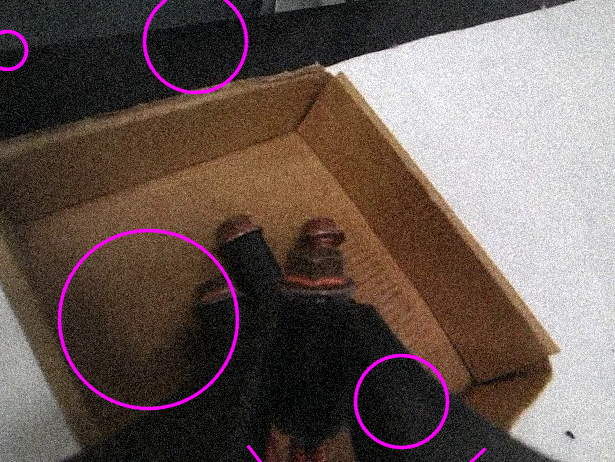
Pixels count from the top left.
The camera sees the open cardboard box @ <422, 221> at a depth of 20.4 cm.
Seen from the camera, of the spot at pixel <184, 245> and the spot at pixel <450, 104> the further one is the spot at pixel <450, 104>.
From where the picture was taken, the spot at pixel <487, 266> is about 19.0 cm away.
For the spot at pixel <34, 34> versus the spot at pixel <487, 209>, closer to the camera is the spot at pixel <34, 34>.
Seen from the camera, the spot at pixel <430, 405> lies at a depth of 7.4 cm.
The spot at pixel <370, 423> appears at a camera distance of 8.5 cm.
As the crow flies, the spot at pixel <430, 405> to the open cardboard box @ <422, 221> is 13.6 cm.
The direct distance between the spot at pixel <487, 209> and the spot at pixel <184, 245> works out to 17.3 cm.
